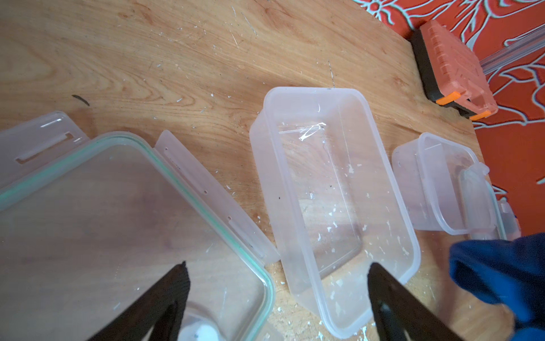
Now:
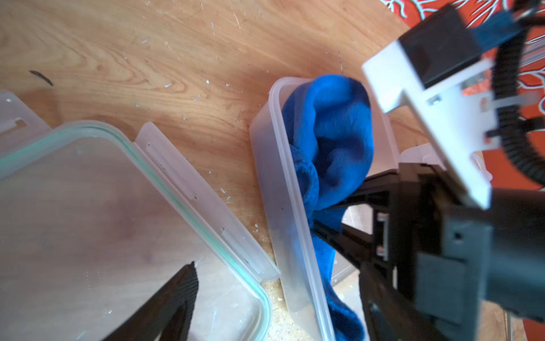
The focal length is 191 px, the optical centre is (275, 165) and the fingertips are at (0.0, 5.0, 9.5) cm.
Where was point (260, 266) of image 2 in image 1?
[263, 250]
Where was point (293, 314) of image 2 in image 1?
[295, 296]
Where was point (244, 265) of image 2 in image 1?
[249, 250]
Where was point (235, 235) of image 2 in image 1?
[240, 224]
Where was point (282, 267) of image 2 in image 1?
[283, 252]
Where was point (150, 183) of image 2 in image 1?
[168, 181]
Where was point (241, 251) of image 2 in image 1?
[246, 236]
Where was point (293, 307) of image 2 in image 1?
[294, 289]
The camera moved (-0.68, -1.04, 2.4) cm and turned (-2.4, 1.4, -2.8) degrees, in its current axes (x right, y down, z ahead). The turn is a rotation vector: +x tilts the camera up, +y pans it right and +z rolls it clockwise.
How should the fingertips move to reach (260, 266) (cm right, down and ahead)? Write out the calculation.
Same point in image 1: (263, 250)
Lens distortion: small
Without the rotation = (263, 250) rotated by (2.4, -1.4, 2.8) degrees = (255, 240)
Shift in y = 240 − 266 = -26 px
Pixels from centre = 240 − 165 = 75 px
Depth = (focal length × move down − pixels from centre × move ahead) ÷ shift = (191 × (-1.04) − 75 × 2.4) ÷ (-26) = (-198.64 − 180) ÷ (-26) = -378.64 ÷ (-26) = 14.6 cm
Right of the camera ≈ -1.2 cm
Down from the camera ≈ 7.2 cm
From the fingertips = (right, down, depth) − fingertips = (-1.2, 7.2, 14.6) − (0.0, 5.0, 9.5) = (-1.2, 2.2, 5.1) cm
Would the fingertips close on that exact spot? no
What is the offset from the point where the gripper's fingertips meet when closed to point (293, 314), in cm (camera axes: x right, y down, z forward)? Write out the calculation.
Same point in image 1: (295, 296)
Lens distortion: small
Without the rotation = (295, 296) rotated by (2.4, -1.4, 2.8) degrees = (284, 285)
Shift in y = 285 − 314 = -29 px
Pixels from centre = 285 − 165 = 120 px
Depth = (focal length × move down − pixels from centre × move ahead) ÷ shift = (191 × (-1.04) − 120 × 2.4) ÷ (-29) = (-198.64 − 288) ÷ (-29) = -486.64 ÷ (-29) = 16.8 cm
Right of the camera ≈ 1.6 cm
Down from the camera ≈ 12.3 cm
From the fingertips = (right, down, depth) − fingertips = (1.6, 12.3, 16.8) − (0.0, 5.0, 9.5) = (1.6, 7.3, 7.3) cm
Would the fingertips close on that exact spot? no
